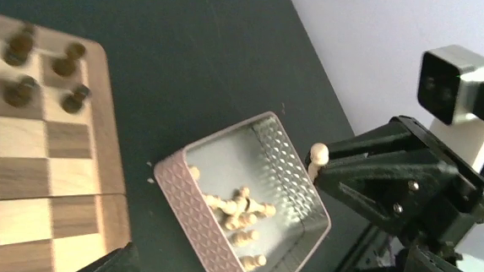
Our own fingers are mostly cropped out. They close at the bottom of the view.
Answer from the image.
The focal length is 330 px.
(1) How far should the end effector advance along its axis to be level with the board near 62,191 in inches? A rough figure will do. Digits only.
Solution: 5
(2) For alignment with the board, would you move the gripper left or right?
Solution: left
(3) Camera-to-pale beige pawn near 319,150 range in inches? A rough figure will do. Digits only.
Solution: 8
(4) The pale beige pawn near 319,150 is to the right of the end effector, true?
Solution: yes
